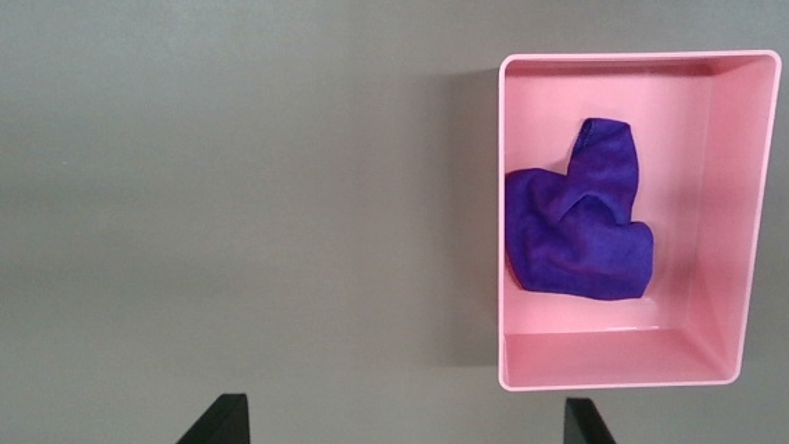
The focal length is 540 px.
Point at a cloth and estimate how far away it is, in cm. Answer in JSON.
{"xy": [577, 225], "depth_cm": 55.3}
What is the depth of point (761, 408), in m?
0.651
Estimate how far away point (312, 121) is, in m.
0.560
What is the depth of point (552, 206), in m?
0.560
